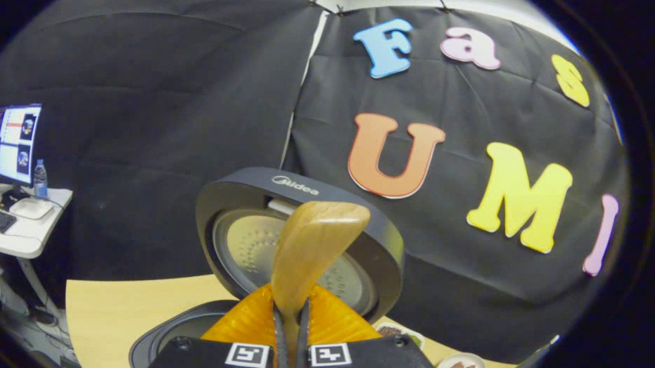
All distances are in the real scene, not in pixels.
The point at (x=303, y=52) lies at a distance from the point at (x=148, y=309) of about 113.9 cm.
Of the point at (x=303, y=52) and the point at (x=148, y=309), the one farther from the camera is the point at (x=303, y=52).
Comparing the point at (x=371, y=34) with the point at (x=316, y=210), the object at greater depth is the point at (x=371, y=34).
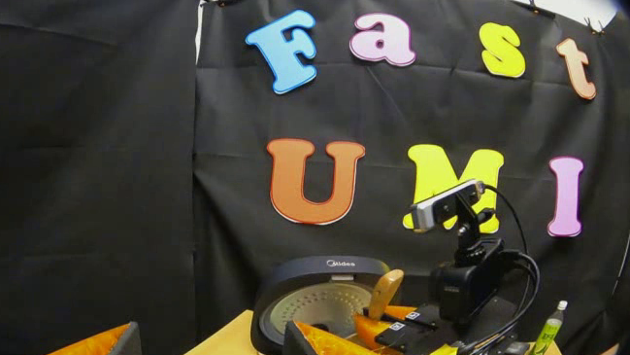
The point at (x=200, y=103) lies at a distance from the point at (x=66, y=250) of about 72.6 cm.
Of the point at (x=155, y=128) and the point at (x=200, y=103), the one farther from the camera is the point at (x=200, y=103).
Comparing the point at (x=393, y=190) with the point at (x=66, y=250), the object at greater depth is the point at (x=393, y=190).
